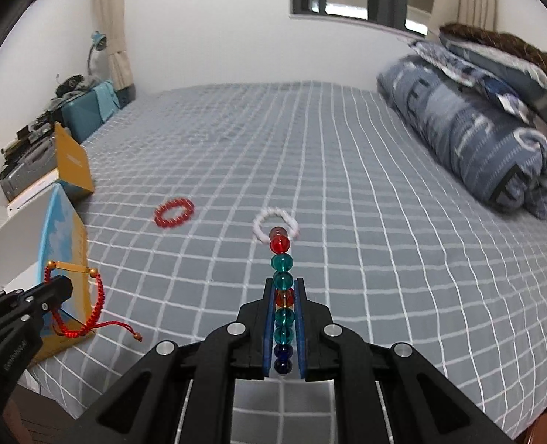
**Question:** Depth of the spot at pixel 284,217 from the viewer?
**Answer:** 35.4 cm.

**Question:** For the spot at pixel 153,188 and the spot at pixel 170,267, whose distance to the camera is larger?
**Answer:** The spot at pixel 153,188.

**Question:** farther from camera: the spot at pixel 387,360 than the spot at pixel 415,144? Yes or no?
**Answer:** No.

**Question:** Depth reading at the spot at pixel 228,167?
**Answer:** 49.8 cm.

**Question:** What is the direct line distance between the spot at pixel 228,167 and the spot at pixel 284,217?
**Answer:** 22.0 cm.

**Question:** What distance separates the spot at pixel 188,348 from the camera?
**Answer:** 7.1 cm.

